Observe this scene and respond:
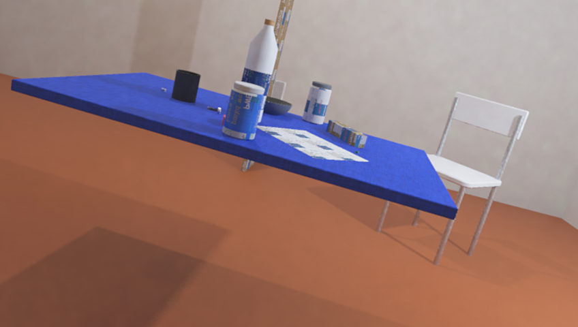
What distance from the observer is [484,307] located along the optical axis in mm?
2108

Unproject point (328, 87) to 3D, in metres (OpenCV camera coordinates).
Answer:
(0.141, -0.274, 1.726)

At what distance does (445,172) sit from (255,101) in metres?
1.512

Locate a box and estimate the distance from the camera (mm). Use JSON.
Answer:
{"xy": [346, 133], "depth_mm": 1562}

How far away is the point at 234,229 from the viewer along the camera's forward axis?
87.98 inches

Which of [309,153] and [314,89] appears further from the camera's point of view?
[314,89]

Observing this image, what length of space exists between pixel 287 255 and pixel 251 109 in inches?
42.32

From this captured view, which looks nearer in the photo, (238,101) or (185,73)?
(238,101)

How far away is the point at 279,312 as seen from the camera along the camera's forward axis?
5.455 feet

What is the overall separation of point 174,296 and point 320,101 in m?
0.839

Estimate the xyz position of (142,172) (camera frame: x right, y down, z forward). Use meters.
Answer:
(-0.816, 0.051, 2.661)

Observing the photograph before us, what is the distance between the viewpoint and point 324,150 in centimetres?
134.7

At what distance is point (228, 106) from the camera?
1210 mm

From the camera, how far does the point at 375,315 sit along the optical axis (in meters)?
1.805

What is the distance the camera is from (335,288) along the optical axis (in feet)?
6.334

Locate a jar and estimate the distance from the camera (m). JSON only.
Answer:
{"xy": [243, 111], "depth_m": 1.189}

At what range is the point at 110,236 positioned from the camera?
6.171 ft

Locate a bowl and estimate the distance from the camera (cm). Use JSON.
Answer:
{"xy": [276, 107], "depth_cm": 167.5}

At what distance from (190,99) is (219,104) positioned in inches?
5.31
